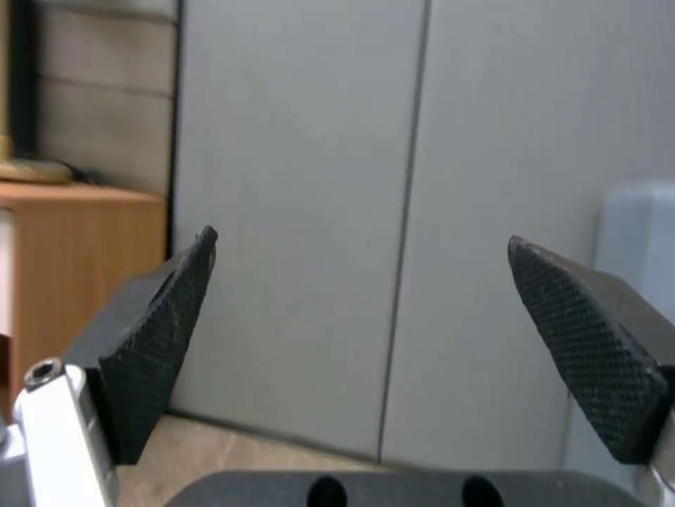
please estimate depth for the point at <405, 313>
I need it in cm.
76.5 centimeters
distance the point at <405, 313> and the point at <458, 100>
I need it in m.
0.356 meters
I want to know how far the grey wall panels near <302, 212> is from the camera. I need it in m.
0.776 meters
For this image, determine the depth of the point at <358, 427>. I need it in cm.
80.7 centimeters
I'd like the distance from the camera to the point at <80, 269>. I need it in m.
0.581 meters
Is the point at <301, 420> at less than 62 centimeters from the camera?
No
